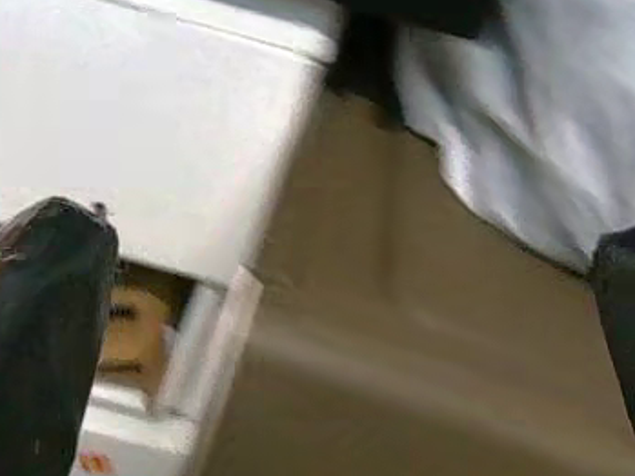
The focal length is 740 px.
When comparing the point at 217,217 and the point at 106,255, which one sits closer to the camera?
the point at 106,255

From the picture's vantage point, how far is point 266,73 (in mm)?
349

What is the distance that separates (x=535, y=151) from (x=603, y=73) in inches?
1.69

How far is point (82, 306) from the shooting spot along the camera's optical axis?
0.08 m

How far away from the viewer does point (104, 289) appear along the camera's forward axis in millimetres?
92

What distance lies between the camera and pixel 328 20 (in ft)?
1.09

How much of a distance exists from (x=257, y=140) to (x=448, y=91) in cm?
9.8

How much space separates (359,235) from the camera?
279mm

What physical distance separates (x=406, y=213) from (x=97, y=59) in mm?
167

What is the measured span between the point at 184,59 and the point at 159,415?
258mm

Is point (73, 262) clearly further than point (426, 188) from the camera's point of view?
No

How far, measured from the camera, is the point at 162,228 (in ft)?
1.33

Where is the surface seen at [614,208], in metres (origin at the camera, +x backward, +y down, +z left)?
(-0.302, -0.012, -0.120)

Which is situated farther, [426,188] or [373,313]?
[426,188]

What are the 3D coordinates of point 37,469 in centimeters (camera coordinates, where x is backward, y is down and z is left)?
(-7.2, 2.3, 2.8)

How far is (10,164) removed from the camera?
388 millimetres

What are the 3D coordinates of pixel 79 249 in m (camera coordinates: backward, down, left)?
(-0.081, 0.001, 0.027)

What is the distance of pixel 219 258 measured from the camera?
414 mm

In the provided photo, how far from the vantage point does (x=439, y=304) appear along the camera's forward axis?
258 mm

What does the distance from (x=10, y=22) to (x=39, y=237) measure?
0.990 feet

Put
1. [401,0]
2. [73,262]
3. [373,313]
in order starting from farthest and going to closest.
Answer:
[401,0] > [373,313] > [73,262]

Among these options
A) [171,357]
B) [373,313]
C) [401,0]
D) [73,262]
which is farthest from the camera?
[171,357]
